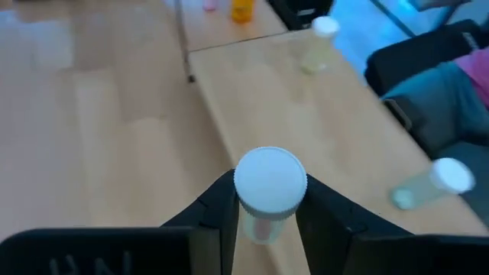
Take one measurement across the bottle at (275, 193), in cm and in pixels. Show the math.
Actual span ≈ 2.4 cm
Edge pixels: (240, 200), (306, 187)
Apparent span = sqrt((306 - 240)^2 + (200 - 187)^2) = 67 px
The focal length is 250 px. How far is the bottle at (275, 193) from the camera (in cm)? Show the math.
Distance from the camera = focal length * actual span / apparent span = 250 * 2.4 / 67 = 9.0 cm
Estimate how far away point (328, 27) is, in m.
0.258
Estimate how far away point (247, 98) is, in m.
0.279
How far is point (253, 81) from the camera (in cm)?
29.3
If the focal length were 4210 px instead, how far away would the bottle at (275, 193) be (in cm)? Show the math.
Distance from the camera = focal length * actual span / apparent span = 4210 * 2.4 / 67 = 150.8 cm
